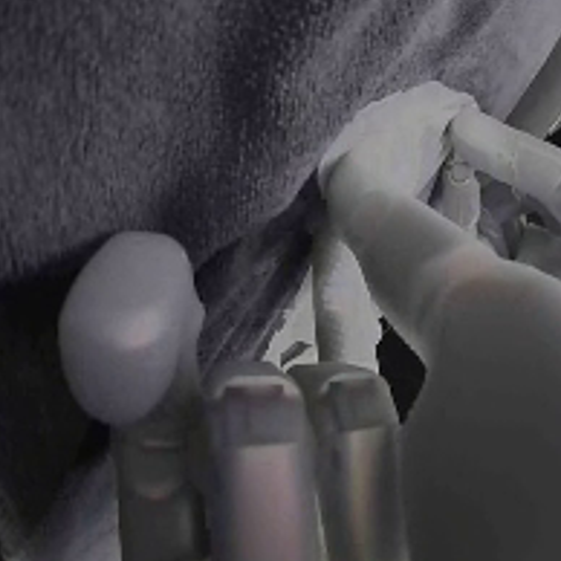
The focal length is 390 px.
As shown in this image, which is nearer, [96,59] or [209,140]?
[96,59]

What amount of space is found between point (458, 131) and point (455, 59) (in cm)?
4.4

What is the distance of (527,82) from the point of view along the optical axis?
19.5 centimetres

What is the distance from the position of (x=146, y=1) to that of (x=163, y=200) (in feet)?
0.105

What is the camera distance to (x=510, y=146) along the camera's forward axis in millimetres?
157

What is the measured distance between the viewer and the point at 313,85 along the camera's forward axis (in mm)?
79

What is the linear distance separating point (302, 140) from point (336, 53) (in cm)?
1.7

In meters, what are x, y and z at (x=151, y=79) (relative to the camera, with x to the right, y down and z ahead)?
(-0.021, -0.025, 0.059)

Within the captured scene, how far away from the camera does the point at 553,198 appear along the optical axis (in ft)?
0.507

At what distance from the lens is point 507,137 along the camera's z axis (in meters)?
0.157

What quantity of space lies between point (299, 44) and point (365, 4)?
17 millimetres

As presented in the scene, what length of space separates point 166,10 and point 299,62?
29mm

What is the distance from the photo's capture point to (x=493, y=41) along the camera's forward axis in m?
0.131

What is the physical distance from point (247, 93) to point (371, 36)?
3.2 centimetres

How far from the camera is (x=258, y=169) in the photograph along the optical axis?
0.084 meters

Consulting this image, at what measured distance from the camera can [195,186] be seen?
80mm

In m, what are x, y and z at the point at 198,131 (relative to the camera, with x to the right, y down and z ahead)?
(-0.016, -0.022, 0.072)

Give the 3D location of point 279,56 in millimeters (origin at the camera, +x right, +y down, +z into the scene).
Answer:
(-2, -34, 71)

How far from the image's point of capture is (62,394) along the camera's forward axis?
0.262ft
